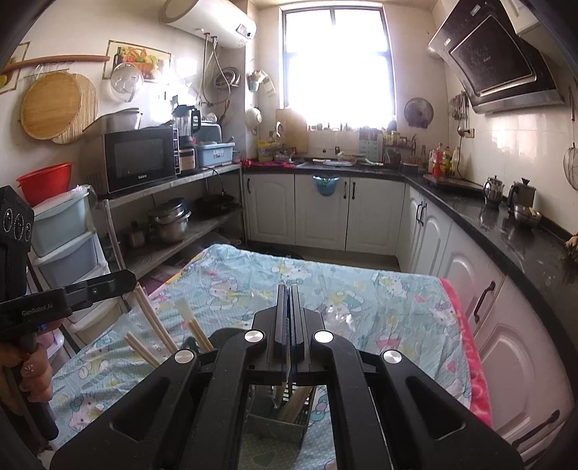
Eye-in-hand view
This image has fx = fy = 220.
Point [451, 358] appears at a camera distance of 0.3 meters.
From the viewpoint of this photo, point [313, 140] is 2.0 meters away.
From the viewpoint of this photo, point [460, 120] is 1.2 meters away.
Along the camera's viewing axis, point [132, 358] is 0.3 meters out.
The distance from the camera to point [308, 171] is 1.6 meters.
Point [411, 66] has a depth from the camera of 1.4 meters.
